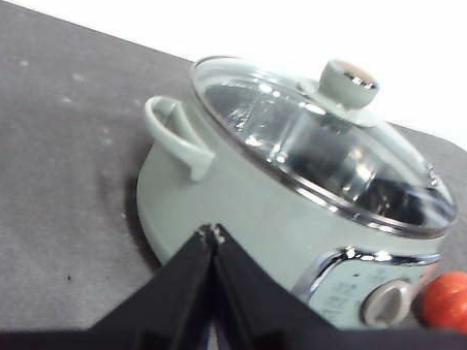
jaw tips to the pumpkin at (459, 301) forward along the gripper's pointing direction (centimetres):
25
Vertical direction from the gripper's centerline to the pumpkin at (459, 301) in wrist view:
down
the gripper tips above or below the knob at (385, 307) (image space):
above
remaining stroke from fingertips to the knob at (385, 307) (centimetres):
15
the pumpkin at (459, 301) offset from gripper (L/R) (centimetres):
24 right
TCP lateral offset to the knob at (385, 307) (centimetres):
12 right
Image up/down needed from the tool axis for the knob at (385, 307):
down
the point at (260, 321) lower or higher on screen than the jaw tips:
lower
